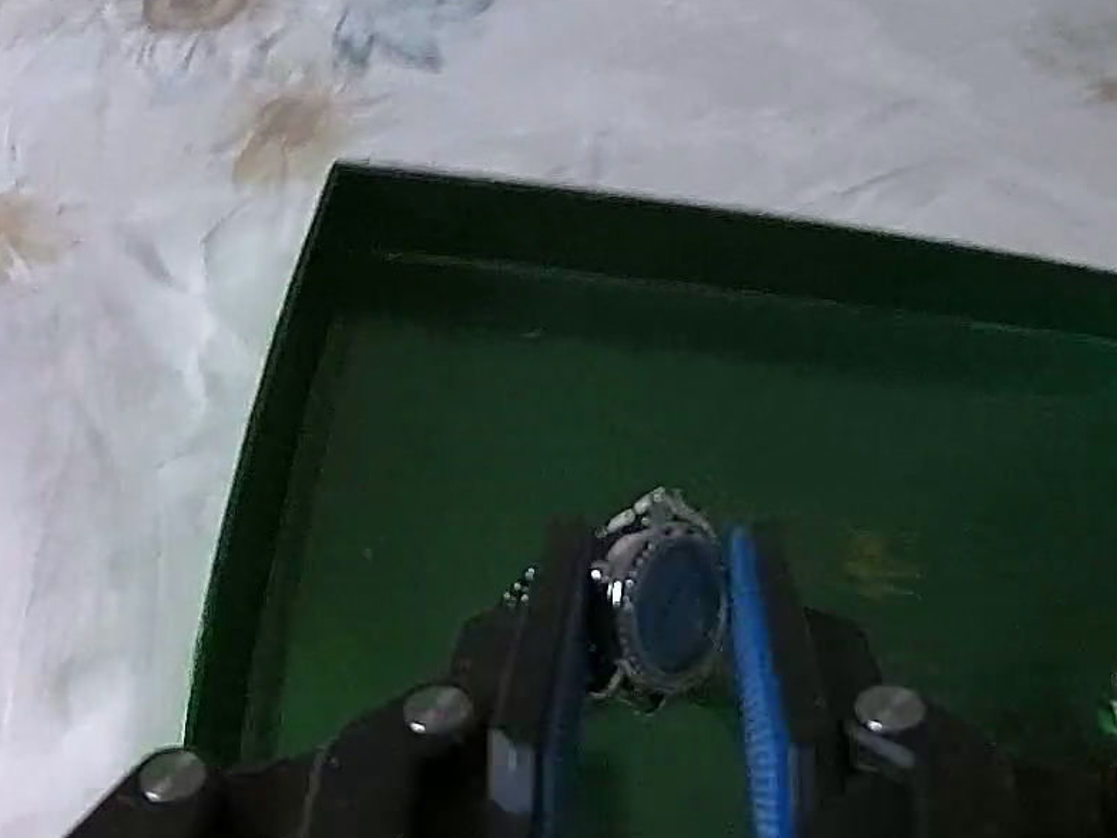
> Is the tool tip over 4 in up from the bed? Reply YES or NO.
NO
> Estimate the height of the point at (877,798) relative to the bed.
4.3 in
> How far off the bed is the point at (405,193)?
1.0 in
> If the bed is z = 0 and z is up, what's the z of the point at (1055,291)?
0.6 in
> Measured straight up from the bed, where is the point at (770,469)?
0.0 in
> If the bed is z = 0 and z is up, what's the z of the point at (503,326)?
0.0 in
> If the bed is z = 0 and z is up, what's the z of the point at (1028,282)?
0.7 in
